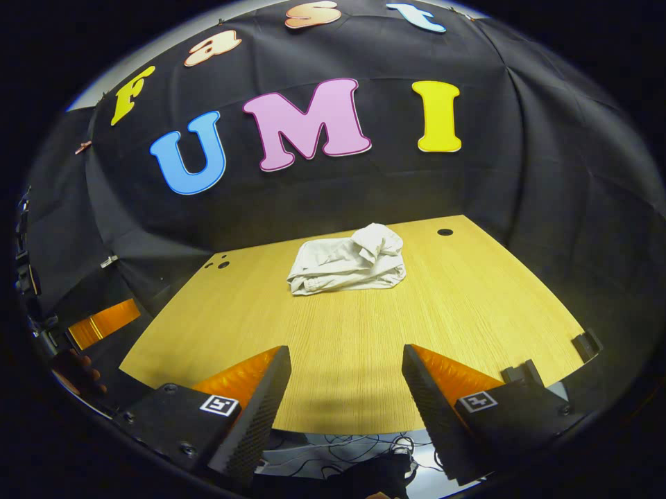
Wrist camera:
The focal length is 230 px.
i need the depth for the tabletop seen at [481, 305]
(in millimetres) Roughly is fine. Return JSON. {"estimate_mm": 379}
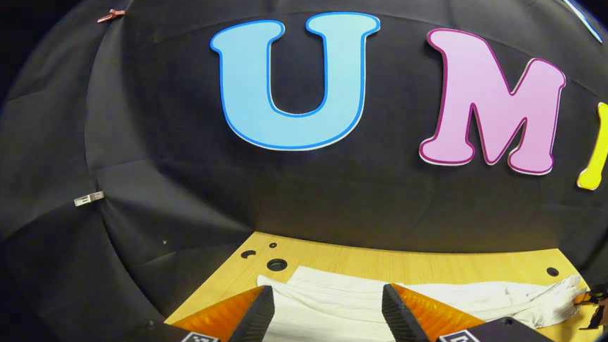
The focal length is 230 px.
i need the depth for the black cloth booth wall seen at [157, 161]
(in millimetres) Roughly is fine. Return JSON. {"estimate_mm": 590}
